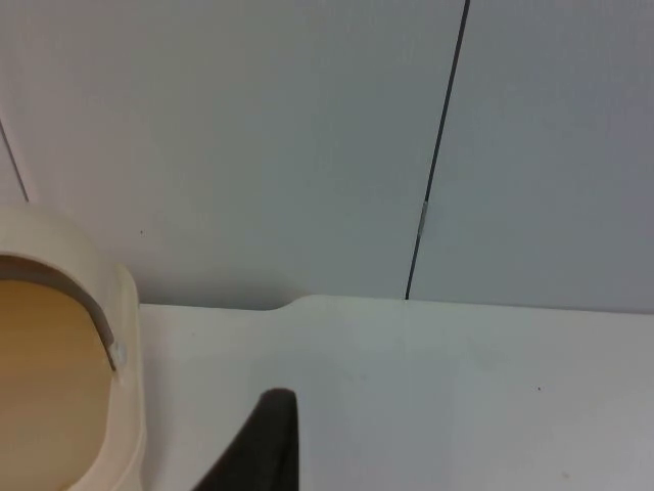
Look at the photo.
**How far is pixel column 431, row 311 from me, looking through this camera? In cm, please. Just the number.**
73.9

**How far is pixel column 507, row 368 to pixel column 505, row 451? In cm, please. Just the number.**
10.5

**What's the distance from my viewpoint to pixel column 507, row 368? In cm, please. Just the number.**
67.7

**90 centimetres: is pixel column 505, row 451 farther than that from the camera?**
no

